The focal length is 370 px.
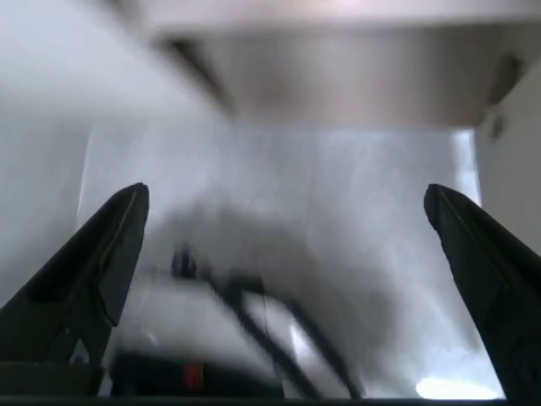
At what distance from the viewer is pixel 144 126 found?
0.736 m

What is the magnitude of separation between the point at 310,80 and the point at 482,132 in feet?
0.927

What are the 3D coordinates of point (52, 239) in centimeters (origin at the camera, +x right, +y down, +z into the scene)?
(-49.7, 8.3, 82.6)

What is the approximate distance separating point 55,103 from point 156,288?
0.380 metres

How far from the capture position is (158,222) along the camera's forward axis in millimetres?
826

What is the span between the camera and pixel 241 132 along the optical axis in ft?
2.635

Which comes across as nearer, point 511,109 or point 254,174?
point 511,109

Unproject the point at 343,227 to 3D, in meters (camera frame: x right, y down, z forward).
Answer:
(0.142, 0.047, 0.726)

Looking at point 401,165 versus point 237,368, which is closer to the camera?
point 237,368

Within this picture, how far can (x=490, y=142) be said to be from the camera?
503 millimetres

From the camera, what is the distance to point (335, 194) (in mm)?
738

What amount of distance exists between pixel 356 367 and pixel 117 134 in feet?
2.388

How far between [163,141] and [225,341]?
0.506 meters

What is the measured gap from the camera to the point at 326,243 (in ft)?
2.393

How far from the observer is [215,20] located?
1.245ft

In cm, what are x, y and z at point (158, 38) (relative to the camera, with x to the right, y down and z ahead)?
(-12.7, -18.6, 41.2)

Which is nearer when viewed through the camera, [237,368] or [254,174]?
[237,368]

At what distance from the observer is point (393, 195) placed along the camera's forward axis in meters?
0.710

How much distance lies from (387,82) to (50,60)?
499 millimetres

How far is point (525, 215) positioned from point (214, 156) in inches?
22.84

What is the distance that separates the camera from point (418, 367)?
65.9 centimetres
